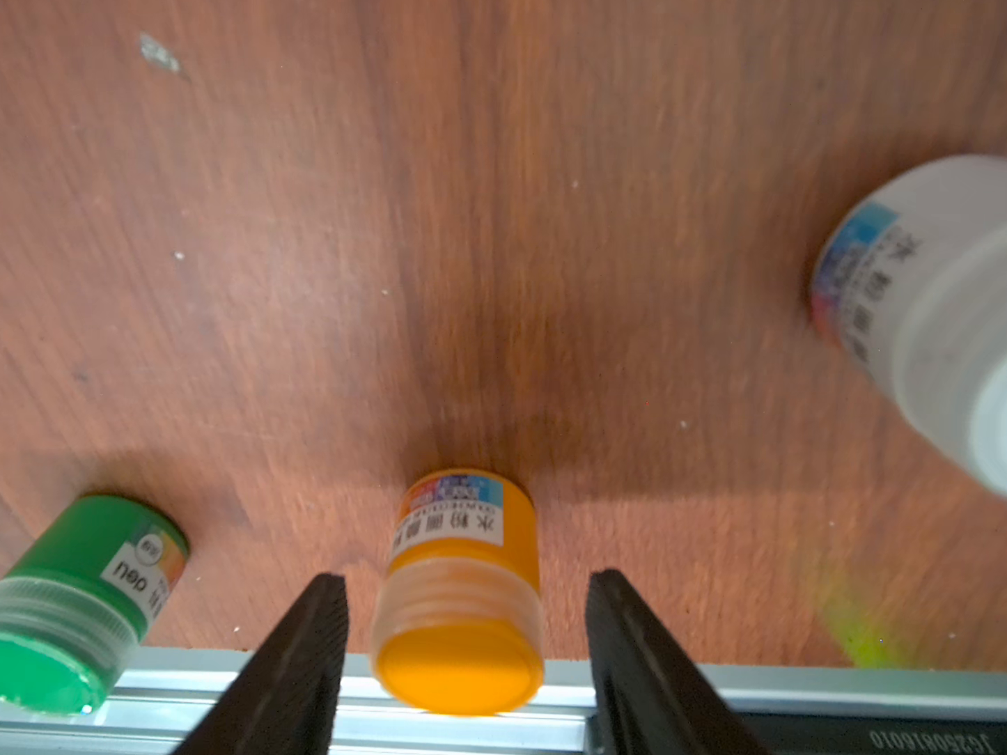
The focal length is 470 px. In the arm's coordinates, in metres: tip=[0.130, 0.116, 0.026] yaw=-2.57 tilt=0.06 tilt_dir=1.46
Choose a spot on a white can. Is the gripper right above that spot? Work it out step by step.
White can: at (987, 285)
Where the gripper would land: (477, 603)
Gap right in the picture ≈ 0.057 m
Gap up in the picture ≈ 0.070 m
Picture right, in the arm's axes = (cos(yaw), sin(yaw)) = (cos(-2.57), sin(-2.57)) = (-0.841, -0.541)
Picture up, in the arm's axes = (-sin(yaw), cos(yaw)) = (0.541, -0.841)
Move = gap right · picture right + gap up · picture up = 0.057 · (-0.841, -0.541) + 0.070 · (0.541, -0.841) = (-0.010, -0.090) m
New position = tip + move = (0.130, 0.116) + (-0.010, -0.090) = (0.120, 0.026) m
Length of the move = √((-0.010)² + (-0.090)²) = 0.091 m
Lined up (within 0.02 m)? 0.091 ≥ 0.02, so no
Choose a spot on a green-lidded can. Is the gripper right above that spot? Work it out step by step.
Green-lidded can: at (44, 642)
Where the gripper would land: (477, 603)
Gap right in the picture ≈ -0.086 m
Gap up in the picture ≈ -0.005 m
Picture right, in the arm's axes = (cos(yaw), sin(yaw)) = (cos(-2.57), sin(-2.57)) = (-0.841, -0.541)
Picture up, in the arm's axes = (-sin(yaw), cos(yaw)) = (0.541, -0.841)
Move = gap right · picture right + gap up · picture up = -0.086 · (-0.841, -0.541) + (-0.005) · (0.541, -0.841) = (0.070, 0.051) m
New position = tip + move = (0.130, 0.116) + (0.070, 0.051) = (0.200, 0.167) m
Length of the move = √(0.070² + 0.051²) = 0.087 m
Lined up (within 0.02 m)? 0.087 ≥ 0.02, so no
